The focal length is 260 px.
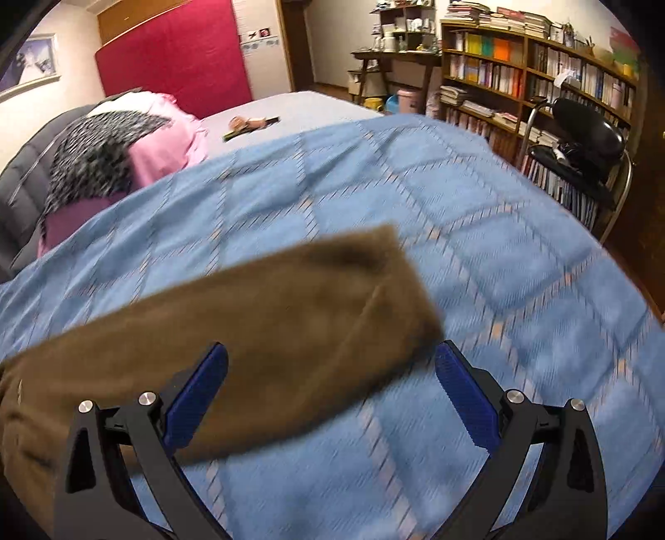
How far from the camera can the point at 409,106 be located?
2122 millimetres

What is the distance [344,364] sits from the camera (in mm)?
181

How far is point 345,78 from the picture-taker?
3329 mm

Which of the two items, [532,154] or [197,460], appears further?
[532,154]

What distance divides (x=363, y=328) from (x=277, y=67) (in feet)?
12.316

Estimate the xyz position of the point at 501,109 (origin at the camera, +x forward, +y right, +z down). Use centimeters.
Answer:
(131.1, 130.9, -123.1)

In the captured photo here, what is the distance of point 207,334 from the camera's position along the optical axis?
0.212 meters

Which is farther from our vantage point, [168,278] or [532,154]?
[532,154]

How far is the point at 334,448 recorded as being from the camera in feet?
0.479

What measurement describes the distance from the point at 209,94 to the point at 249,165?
2947mm

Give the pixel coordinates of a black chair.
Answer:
(582,137)

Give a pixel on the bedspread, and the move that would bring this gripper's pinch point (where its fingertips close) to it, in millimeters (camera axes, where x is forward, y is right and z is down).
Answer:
(499, 270), offset (88, 170, -37)

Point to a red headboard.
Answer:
(175, 58)

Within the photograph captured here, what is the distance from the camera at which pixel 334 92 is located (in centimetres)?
359.0

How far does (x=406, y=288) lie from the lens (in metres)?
0.194

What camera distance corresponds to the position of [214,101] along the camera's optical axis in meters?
2.317

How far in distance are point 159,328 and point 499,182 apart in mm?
489

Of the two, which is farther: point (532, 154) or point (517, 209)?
point (532, 154)

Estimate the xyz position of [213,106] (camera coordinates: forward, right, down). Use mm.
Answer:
(2351, -1392, -1963)

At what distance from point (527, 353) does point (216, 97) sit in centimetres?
338.3
